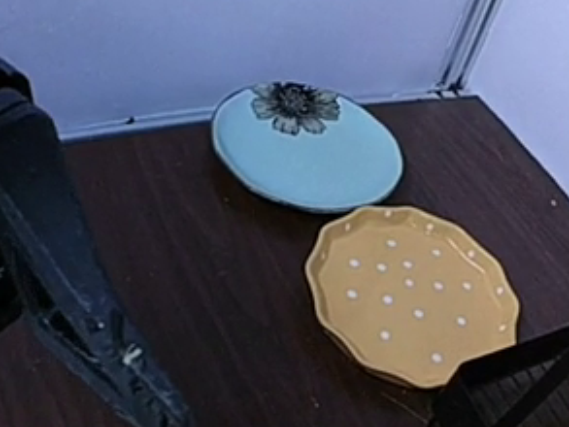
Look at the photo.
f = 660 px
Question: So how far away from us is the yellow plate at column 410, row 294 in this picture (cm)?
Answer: 56.8 cm

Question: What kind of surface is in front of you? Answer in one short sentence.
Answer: It is a dark brown, wood-look surface with pale walls behind it.

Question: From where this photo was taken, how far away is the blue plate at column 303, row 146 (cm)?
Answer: 68.4 cm

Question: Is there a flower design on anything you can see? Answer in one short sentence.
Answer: Yes, there is a dark flower design on the blue plate.

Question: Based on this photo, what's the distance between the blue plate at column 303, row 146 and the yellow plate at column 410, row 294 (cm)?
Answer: 20.3 cm

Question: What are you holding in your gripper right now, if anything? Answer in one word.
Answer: Nothing

